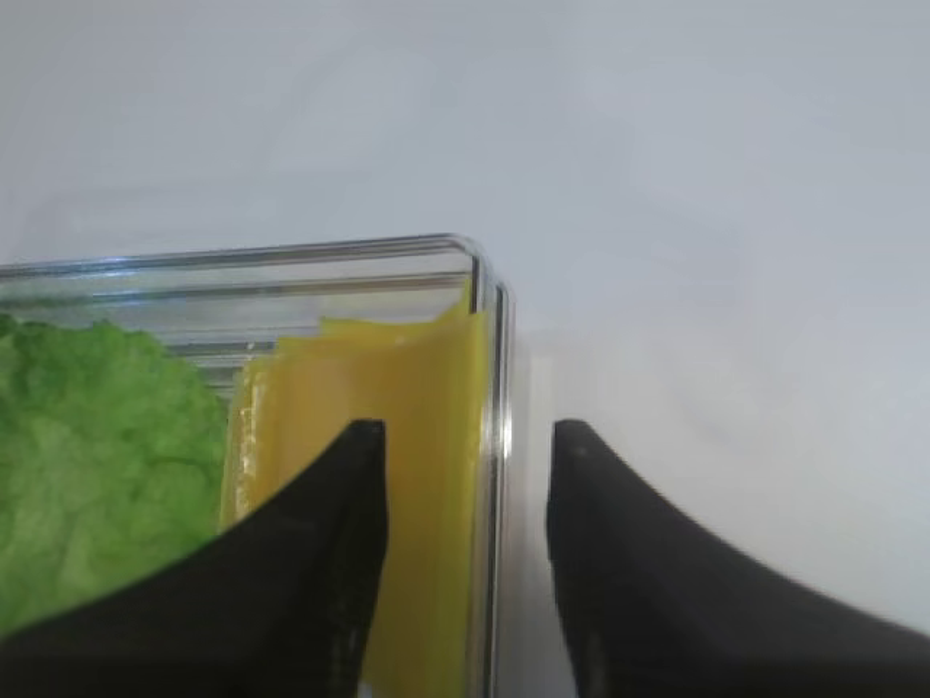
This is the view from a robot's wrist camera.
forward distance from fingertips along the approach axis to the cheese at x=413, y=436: 50 mm
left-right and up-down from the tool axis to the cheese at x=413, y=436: left by 13 mm, down by 22 mm
